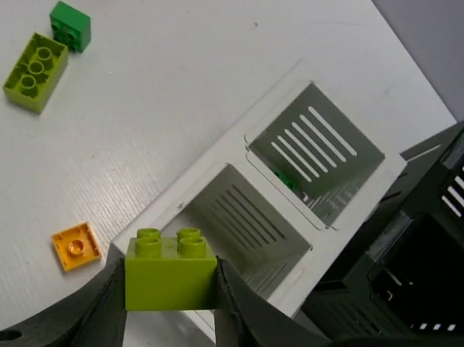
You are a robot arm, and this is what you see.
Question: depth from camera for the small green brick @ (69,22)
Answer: 34.2 cm.

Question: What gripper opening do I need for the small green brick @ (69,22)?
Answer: 4.1 cm.

